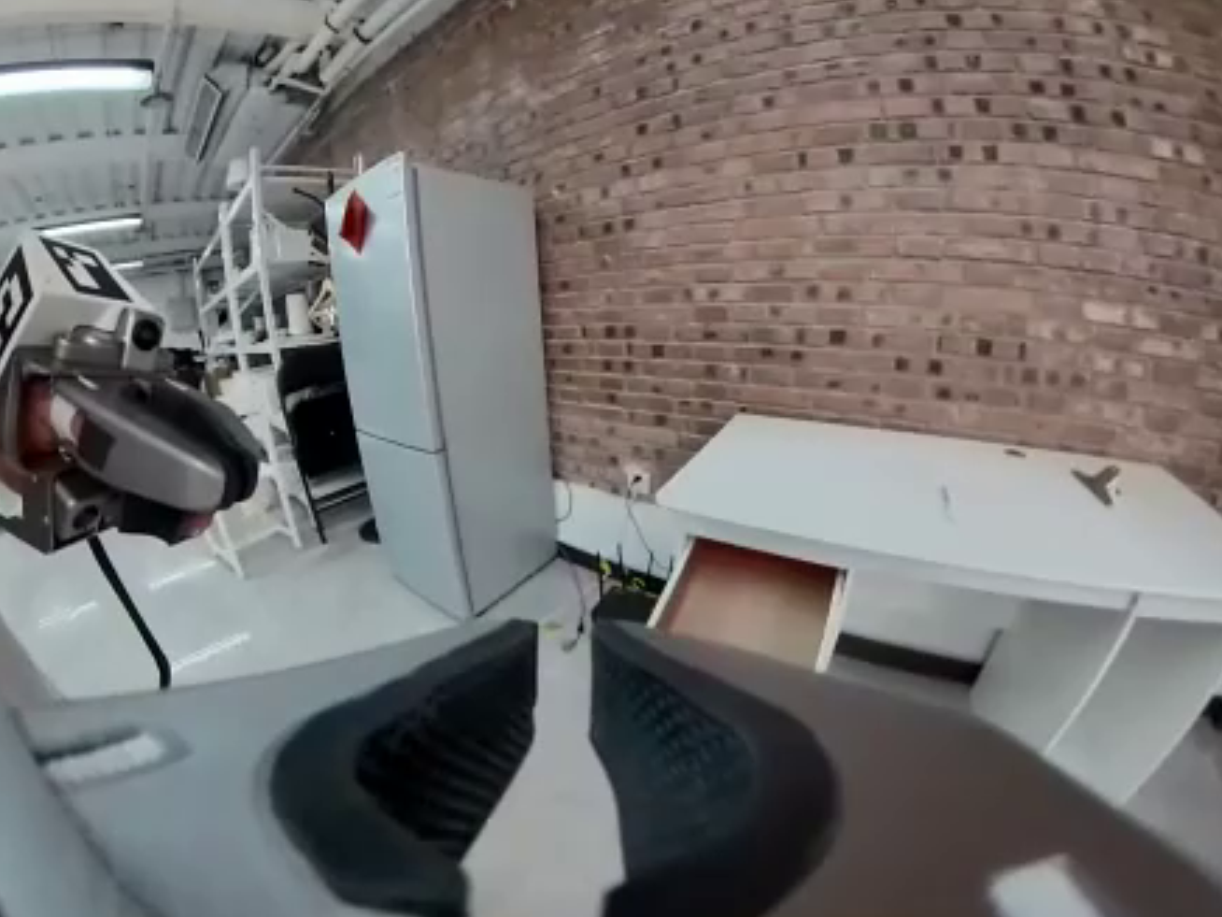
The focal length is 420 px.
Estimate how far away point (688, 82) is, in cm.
105.4
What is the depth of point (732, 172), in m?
1.058
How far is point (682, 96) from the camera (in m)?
1.078
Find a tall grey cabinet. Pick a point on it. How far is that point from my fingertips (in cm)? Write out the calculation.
Where the fingertips would meet: pixel (534, 612), depth ≈ 10.7 cm
Tall grey cabinet: pixel (444, 371), depth ≈ 123.1 cm
Ahead = object depth − fingertip depth = 123.1 − 10.7 = 112.4 cm
Right of the fingertips ≈ -33.8 cm
Down from the fingertips ≈ -17.6 cm
Straight-line distance = √(ahead² + right² + down²) = √(112.4² + (-33.8)² + (-17.6)²) = 118.7 cm
